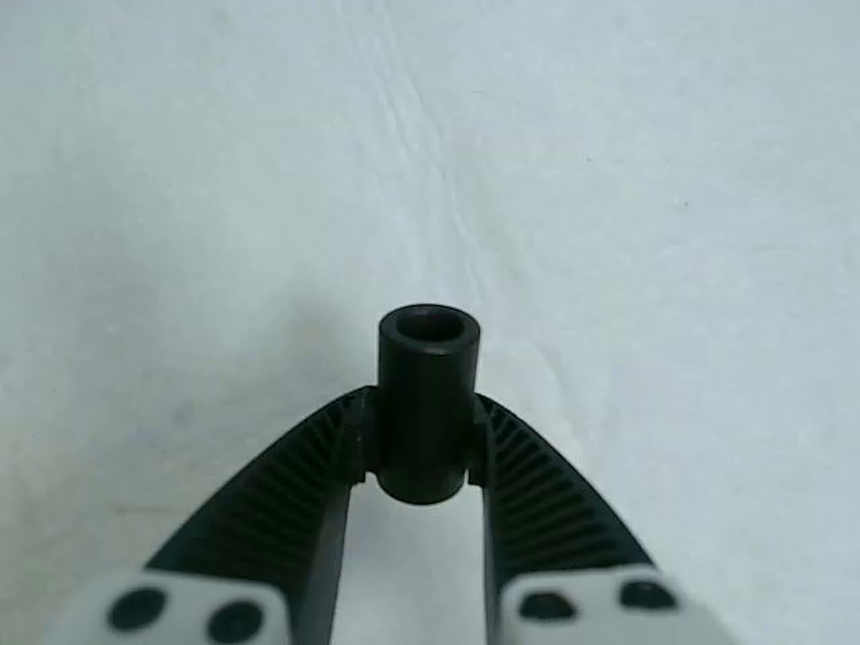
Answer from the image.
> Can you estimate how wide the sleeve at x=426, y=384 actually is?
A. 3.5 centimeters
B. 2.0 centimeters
B
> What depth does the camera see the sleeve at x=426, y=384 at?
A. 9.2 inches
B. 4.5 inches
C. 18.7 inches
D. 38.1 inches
B
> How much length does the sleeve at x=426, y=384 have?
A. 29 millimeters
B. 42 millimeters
B
